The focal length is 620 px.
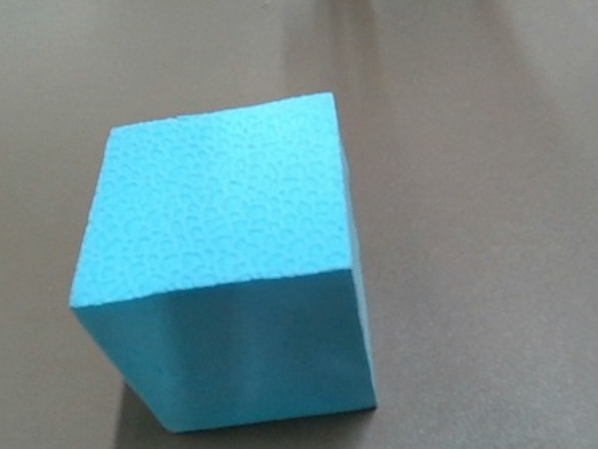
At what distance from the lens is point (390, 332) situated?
0.186 metres

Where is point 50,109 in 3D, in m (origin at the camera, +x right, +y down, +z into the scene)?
(-0.116, -0.053, 0.294)

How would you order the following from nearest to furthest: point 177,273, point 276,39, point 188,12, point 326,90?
point 177,273 < point 326,90 < point 276,39 < point 188,12

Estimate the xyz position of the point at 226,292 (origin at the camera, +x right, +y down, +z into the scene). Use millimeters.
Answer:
(-15, 14, 130)

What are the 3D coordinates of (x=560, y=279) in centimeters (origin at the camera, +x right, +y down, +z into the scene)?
(8.0, 1.7, 18.7)

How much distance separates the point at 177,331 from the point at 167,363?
1.4cm

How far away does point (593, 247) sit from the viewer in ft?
0.631

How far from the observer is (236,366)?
0.150 meters

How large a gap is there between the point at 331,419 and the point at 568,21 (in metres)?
0.206

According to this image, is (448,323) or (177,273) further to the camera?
(448,323)

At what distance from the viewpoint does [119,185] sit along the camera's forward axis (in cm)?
15.3

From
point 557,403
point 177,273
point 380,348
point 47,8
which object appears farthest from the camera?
point 47,8

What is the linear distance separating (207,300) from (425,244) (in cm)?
9.6

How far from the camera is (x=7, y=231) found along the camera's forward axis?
244 mm

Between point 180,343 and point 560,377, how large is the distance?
0.103 metres

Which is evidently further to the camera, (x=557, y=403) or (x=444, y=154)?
(x=444, y=154)

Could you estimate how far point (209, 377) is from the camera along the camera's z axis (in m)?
0.154

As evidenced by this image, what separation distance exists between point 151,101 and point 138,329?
17.0 cm

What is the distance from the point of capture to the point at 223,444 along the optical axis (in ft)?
0.561

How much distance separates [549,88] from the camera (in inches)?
9.65

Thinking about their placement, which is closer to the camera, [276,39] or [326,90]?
[326,90]

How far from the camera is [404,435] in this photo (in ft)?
0.537

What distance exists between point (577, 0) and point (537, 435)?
20.9cm
